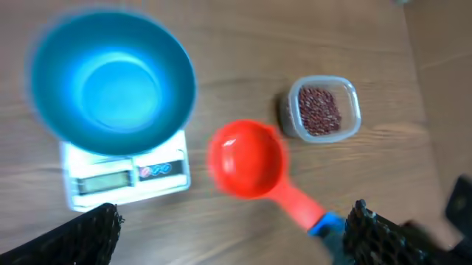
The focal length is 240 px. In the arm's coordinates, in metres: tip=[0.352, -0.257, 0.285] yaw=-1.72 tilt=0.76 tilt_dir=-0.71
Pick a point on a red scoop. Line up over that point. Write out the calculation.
Red scoop: at (248, 157)
Going straight down, the gripper lands at: (147, 184)
Offset right in the picture ≈ 0.057 m
Offset up in the picture ≈ 0.032 m
Picture right, in the arm's axes = (cos(yaw), sin(yaw)) = (cos(-1.72), sin(-1.72)) = (-0.149, -0.989)
Picture up, in the arm's axes = (-sin(yaw), cos(yaw)) = (0.989, -0.149)
Move = offset right * picture right + offset up * picture up = 0.057 * (-0.149, -0.989) + 0.032 * (0.989, -0.149) = (0.023, -0.061) m
Goal = tip + move = (0.352, -0.257) + (0.023, -0.061) = (0.375, -0.318) m
Length of the move = sqrt(0.023^2 + (-0.061)^2) = 0.065 m
Lined up already (within 0.02 m)? 0.065 >= 0.02, so no
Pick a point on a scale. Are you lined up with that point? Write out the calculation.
Scale: at (115, 179)
Going straight down, the gripper lands at: (147, 184)
Offset right in the picture ≈ -0.042 m
Offset up in the picture ≈ 0.007 m
Picture right, in the arm's axes = (cos(yaw), sin(yaw)) = (cos(-1.72), sin(-1.72)) = (-0.149, -0.989)
Picture up, in the arm's axes = (-sin(yaw), cos(yaw)) = (0.989, -0.149)
Move = offset right * picture right + offset up * picture up = -0.042 * (-0.149, -0.989) + 0.007 * (0.989, -0.149) = (0.013, 0.040) m
Goal = tip + move = (0.352, -0.257) + (0.013, 0.040) = (0.365, -0.217) m
Length of the move = sqrt(0.013^2 + 0.040^2) = 0.042 m
Lined up (within 0.02 m)? 0.042 >= 0.02, so no
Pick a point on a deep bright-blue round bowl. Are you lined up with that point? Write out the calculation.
Deep bright-blue round bowl: at (113, 84)
Going straight down, the gripper lands at: (147, 184)
Offset right in the picture ≈ -0.054 m
Offset up in the picture ≈ 0.133 m
Picture right, in the arm's axes = (cos(yaw), sin(yaw)) = (cos(-1.72), sin(-1.72)) = (-0.149, -0.989)
Picture up, in the arm's axes = (-sin(yaw), cos(yaw)) = (0.989, -0.149)
Move = offset right * picture right + offset up * picture up = -0.054 * (-0.149, -0.989) + 0.133 * (0.989, -0.149) = (0.140, 0.034) m
Goal = tip + move = (0.352, -0.257) + (0.140, 0.034) = (0.492, -0.223) m
Length of the move = sqrt(0.140^2 + 0.034^2) = 0.144 m
Lined up (within 0.02 m)? 0.144 >= 0.02, so no
